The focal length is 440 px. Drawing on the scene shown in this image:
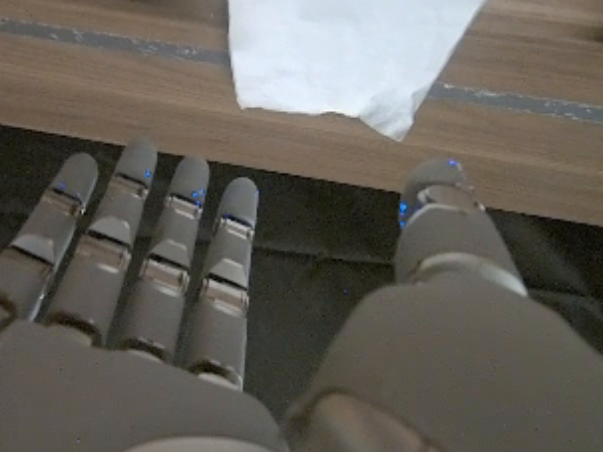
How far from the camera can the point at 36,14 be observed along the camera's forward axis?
217 millimetres

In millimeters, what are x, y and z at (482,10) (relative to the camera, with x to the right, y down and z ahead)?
(67, -78, 203)

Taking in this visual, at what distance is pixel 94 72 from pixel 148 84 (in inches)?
1.49

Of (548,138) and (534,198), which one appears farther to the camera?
(534,198)

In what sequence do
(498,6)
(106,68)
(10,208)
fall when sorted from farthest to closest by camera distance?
(10,208) → (106,68) → (498,6)

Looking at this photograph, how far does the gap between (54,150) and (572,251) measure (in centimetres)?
63.1

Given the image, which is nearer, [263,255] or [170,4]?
[170,4]

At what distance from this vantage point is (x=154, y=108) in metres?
0.349

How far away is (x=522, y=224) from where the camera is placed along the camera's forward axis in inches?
24.38

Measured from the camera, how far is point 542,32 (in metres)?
0.217

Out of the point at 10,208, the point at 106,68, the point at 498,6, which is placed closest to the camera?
the point at 498,6

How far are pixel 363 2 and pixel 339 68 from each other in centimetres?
4.8

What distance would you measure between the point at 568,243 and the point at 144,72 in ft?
1.791

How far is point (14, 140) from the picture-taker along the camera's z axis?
478 mm

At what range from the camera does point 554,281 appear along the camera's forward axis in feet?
2.033

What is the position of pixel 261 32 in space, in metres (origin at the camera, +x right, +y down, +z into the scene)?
(-0.020, -0.081, 0.208)

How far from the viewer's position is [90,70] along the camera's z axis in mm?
283

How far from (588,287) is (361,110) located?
0.476m

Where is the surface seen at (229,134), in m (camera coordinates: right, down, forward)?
(-0.066, -0.075, 0.395)

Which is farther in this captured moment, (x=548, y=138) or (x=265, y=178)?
(x=265, y=178)

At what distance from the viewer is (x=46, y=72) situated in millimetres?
291

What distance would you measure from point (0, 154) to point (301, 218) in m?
0.376

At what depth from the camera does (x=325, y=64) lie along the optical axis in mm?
235
